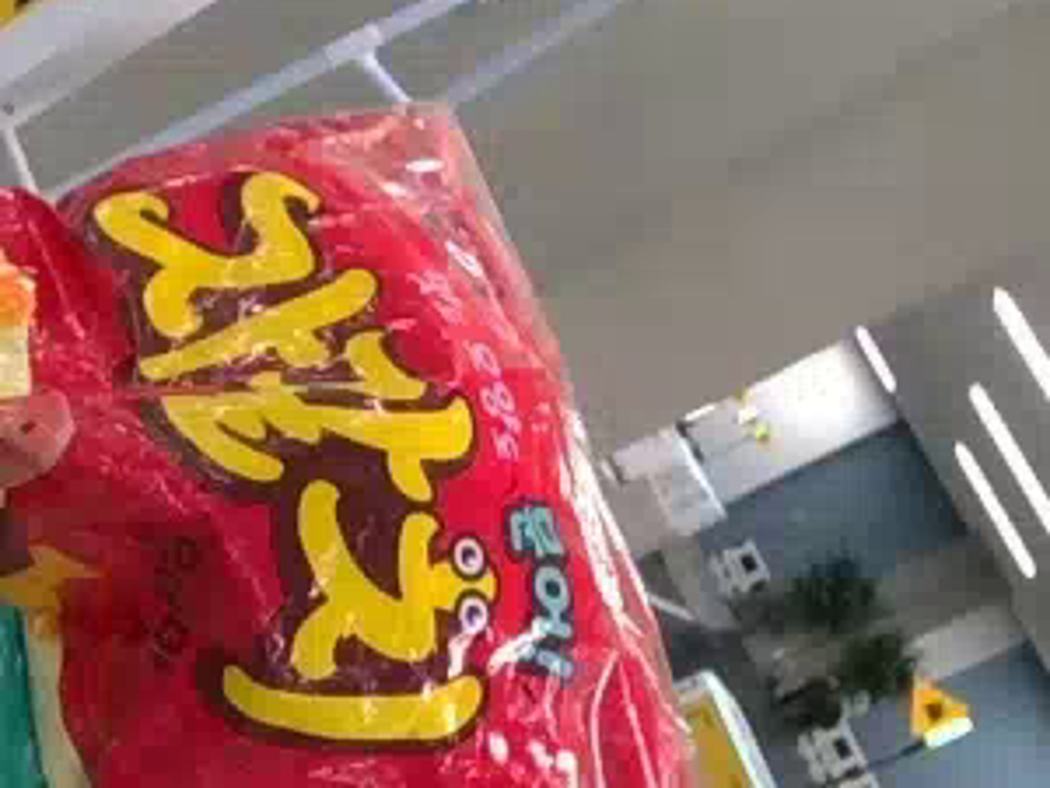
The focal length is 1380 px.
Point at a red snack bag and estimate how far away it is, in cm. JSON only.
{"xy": [330, 586], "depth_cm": 21.0}
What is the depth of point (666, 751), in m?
0.247
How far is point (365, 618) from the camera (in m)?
0.211
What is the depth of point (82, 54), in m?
0.325
